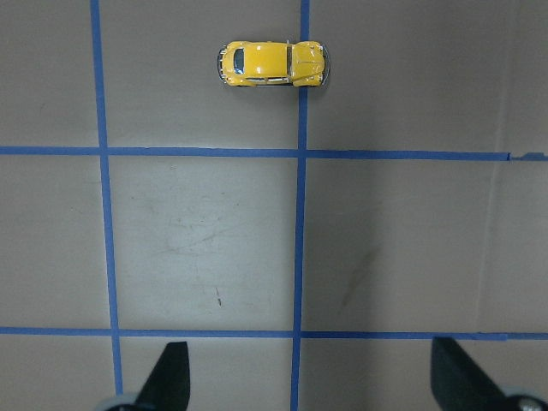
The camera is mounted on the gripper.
**What's the depth to the surface at (211, 151)? Tell me briefly.**
Looks like 19.0 in.

**I want to know how far the surface at (425, 191) is from the camera. Tell me briefly.**
19.4 in.

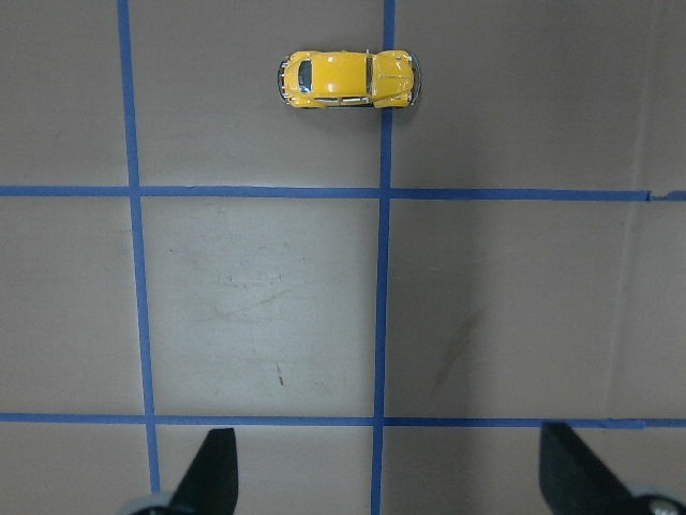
**What's the depth to the surface at (470, 193)? Tell me briefly.**
Looks like 18.8 in.

**I want to know how far the surface at (617, 200) is from the camera. Tell me briefly.**
18.8 in.

